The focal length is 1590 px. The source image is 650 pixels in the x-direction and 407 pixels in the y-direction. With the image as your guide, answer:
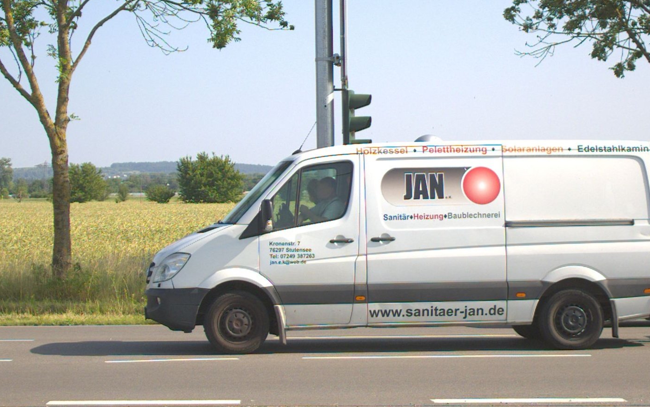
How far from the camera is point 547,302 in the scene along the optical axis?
17280 millimetres

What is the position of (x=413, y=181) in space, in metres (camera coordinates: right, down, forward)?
(0.95, -0.23, 17.23)

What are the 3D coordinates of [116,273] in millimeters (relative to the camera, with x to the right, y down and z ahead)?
(-4325, 1433, 32941)

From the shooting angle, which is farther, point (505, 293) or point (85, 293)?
point (85, 293)

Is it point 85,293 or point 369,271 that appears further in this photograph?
point 85,293

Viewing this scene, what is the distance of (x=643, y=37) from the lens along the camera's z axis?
37.0 m

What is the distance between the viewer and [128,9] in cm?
3339

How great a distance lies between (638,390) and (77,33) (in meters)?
21.5

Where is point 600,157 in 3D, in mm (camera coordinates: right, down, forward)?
(3001, -501, 17426)

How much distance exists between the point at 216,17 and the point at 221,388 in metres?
19.4

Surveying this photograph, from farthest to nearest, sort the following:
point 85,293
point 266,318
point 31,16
point 31,16 → point 85,293 → point 266,318

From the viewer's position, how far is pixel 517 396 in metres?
12.9

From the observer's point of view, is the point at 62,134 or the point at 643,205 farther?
the point at 62,134

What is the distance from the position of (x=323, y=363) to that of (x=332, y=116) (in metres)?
9.07

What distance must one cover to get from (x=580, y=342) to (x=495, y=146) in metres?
2.31

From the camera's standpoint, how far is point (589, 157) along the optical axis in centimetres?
1741

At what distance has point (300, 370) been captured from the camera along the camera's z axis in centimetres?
1525

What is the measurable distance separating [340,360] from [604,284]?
10.7ft

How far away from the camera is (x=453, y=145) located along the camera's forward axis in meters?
17.3

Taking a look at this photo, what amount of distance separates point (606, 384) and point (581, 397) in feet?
3.66

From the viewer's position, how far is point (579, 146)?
17438 millimetres

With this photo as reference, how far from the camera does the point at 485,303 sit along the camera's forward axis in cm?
1720

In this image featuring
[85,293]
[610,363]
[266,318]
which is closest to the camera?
[610,363]
